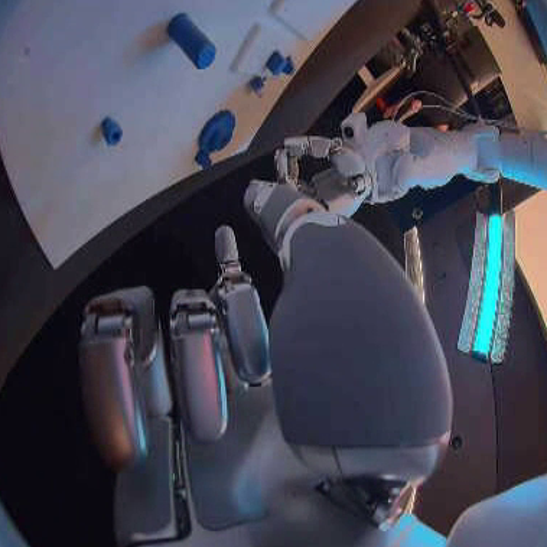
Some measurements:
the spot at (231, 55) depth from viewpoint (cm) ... 15
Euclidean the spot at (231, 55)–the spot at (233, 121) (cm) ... 10
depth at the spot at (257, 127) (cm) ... 37
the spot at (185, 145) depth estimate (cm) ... 22
